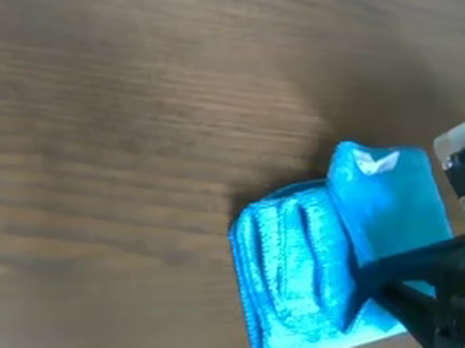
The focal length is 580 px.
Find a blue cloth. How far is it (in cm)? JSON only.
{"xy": [340, 221], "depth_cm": 36.6}
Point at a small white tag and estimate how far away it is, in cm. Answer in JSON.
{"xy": [372, 166], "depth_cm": 38.1}
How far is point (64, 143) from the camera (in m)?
0.345
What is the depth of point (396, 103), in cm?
45.1
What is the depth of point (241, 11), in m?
0.413
